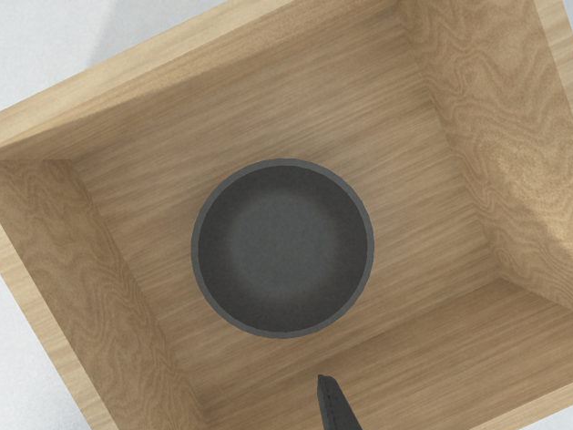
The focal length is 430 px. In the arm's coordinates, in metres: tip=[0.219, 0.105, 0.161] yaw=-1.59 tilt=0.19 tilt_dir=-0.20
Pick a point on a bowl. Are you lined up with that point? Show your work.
Bowl: pixel (282, 248)
Going straight down, the gripper lands at: (194, 269)
Error right in the image ~ 0.040 m
Error up in the image ~ 0.006 m
Image right, in the arm's axes = (cos(yaw), sin(yaw)) = (cos(-1.59), sin(-1.59)) = (-0.019, -1.000)
Image up, in the arm's axes = (-sin(yaw), cos(yaw)) = (1.000, -0.019)
Move = error right * image right + error up * image up = 0.040 * (-0.019, -1.000) + 0.006 * (1.000, -0.019) = (0.005, -0.040) m
New position = tip + move = (0.219, 0.105) + (0.005, -0.040) = (0.224, 0.065) m
Distance to move = sqrt(0.005**2 + (-0.040)**2) = 0.040 m
Lined up (within 0.02 m)? 0.040 >= 0.02, so no
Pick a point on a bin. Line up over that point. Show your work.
Bin: pixel (434, 172)
Going straight down, the gripper lands at: (194, 269)
Error right in the image ~ 0.111 m
Error up in the image ~ 0.042 m
Image right, in the arm's axes = (cos(yaw), sin(yaw)) = (cos(-1.59), sin(-1.59)) = (-0.019, -1.000)
Image up, in the arm's axes = (-sin(yaw), cos(yaw)) = (1.000, -0.019)
Move = error right * image right + error up * image up = 0.111 * (-0.019, -1.000) + 0.042 * (1.000, -0.019) = (0.040, -0.112) m
New position = tip + move = (0.219, 0.105) + (0.040, -0.112) = (0.259, -0.007) m
Distance to move = sqrt(0.040**2 + (-0.112)**2) = 0.119 m
Lined up already (within 0.02 m)? 0.119 >= 0.02, so no
